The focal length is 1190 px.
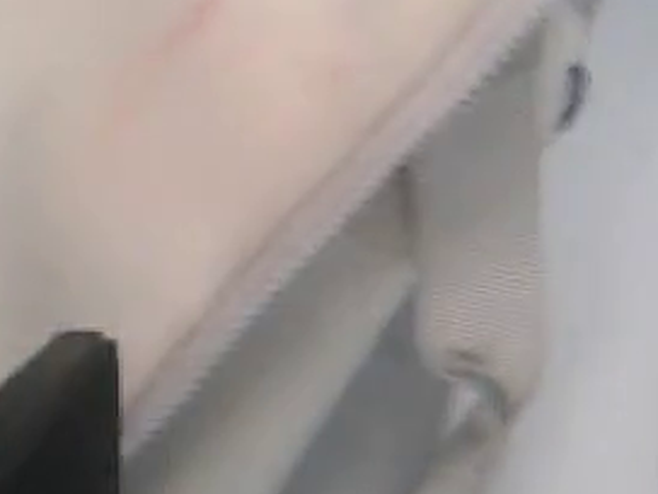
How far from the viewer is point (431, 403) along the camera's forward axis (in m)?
0.34

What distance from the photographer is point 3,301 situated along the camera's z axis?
0.753ft

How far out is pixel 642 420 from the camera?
0.39m

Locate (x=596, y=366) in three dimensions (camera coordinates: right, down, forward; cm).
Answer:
(8.6, 3.8, 38.5)

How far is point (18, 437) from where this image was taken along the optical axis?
0.310 feet

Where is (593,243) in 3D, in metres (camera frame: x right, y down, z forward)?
(0.088, -0.001, 0.394)

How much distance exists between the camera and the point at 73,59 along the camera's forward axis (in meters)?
0.23

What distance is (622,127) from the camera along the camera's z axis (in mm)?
413

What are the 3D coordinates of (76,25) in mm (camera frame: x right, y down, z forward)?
(-49, -43, 232)

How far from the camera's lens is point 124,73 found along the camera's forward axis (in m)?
0.23

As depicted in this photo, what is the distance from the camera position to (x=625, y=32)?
423 millimetres

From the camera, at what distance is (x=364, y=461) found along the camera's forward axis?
329mm
